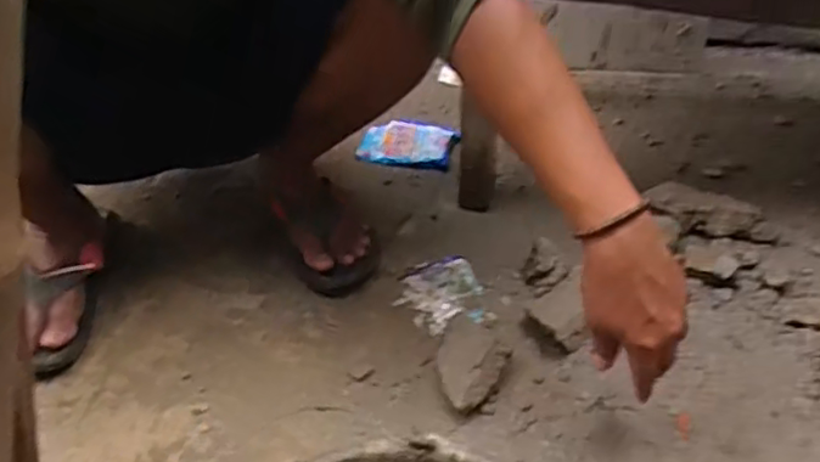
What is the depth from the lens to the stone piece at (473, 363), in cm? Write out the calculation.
Opposite edges: (493, 331), (452, 406)
Real size across the view ≈ 8.9 cm
Size in the image = √((493 - 452)² + (406 - 331)²) = 85 px
Focal length ≈ 740 px
Distance = focal length × real size / size in the image = 740 × 8.9 / 85 = 77.5 cm
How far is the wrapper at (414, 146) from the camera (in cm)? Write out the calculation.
Opposite edges: (361, 139), (453, 149)
Real size across the view ≈ 14.7 cm
Size in the image = √((453 - 361)² + (149 - 139)²) = 93 px
Distance = focal length × real size / size in the image = 740 × 14.7 / 93 = 117.0 cm
